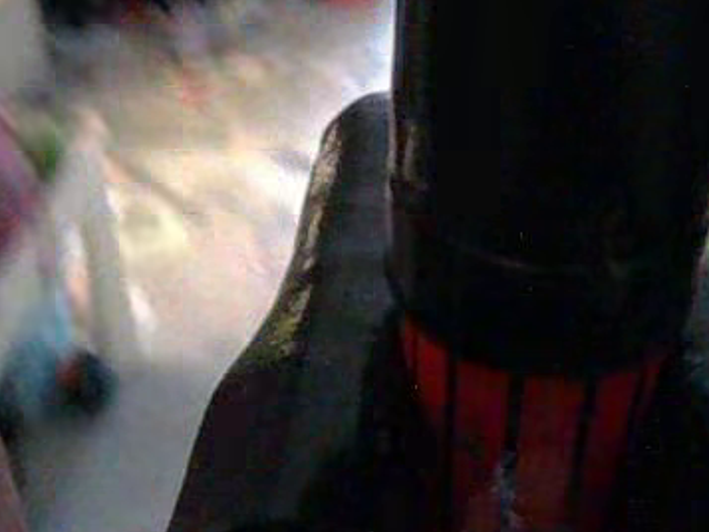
Operator: From the camera, how far is the surface at (374,328)? Measure in cm.
Robot: 6
Operator: The surface at (8,316) to the surface at (503,487), how far? Measure in cm.
Robot: 87
Operator: How distant is the surface at (28,294) from the surface at (582,435)? Measure in cm.
Robot: 91
Operator: Kindly provide the distance between the surface at (374,328) and the surface at (600,487). Measure in cm.
Robot: 2
